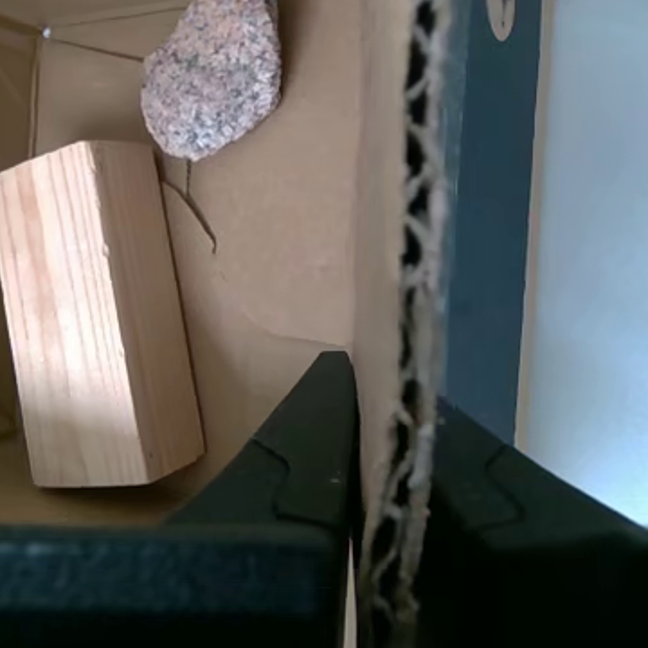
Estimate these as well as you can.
Between saying the rock is on the photo's right and saying it is on the photo's left, which is accurate, the second or the first?
The second.

Suppose the picture is spun 180°: on which side of the rock does the wooden block near (108,400) land, left or right?
Right.

